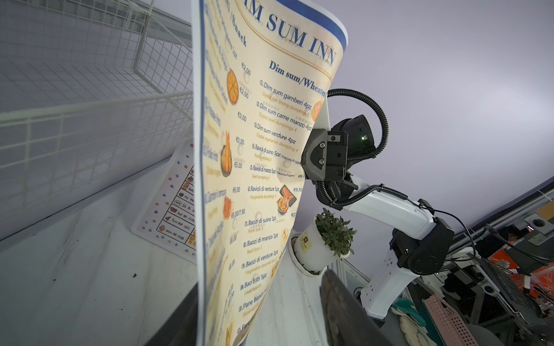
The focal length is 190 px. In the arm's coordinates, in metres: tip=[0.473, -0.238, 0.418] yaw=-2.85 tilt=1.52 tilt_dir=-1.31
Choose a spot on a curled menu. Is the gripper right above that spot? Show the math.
Curled menu: pixel (270, 47)
Where the gripper would land: (225, 325)
Gap right in the image: about -0.053 m, after correcting for the viewing angle (in raw pixels, the point is right of the landing spot)
Gap up in the image: about 0.111 m
Image right, in the arm's axes = (cos(yaw), sin(yaw)) = (cos(-2.85), sin(-2.85)) = (-0.958, -0.287)
Image up, in the arm's axes = (-sin(yaw), cos(yaw)) = (0.287, -0.958)
Move = gap right * image right + gap up * image up = -0.053 * (-0.958, -0.287) + 0.111 * (0.287, -0.958) = (0.083, -0.091) m
Goal = tip + move = (0.473, -0.238) + (0.083, -0.091) = (0.556, -0.329) m
Distance to move = sqrt(0.083^2 + (-0.091)^2) = 0.123 m
Lined up (within 0.02 m)? 0.123 >= 0.02, so no
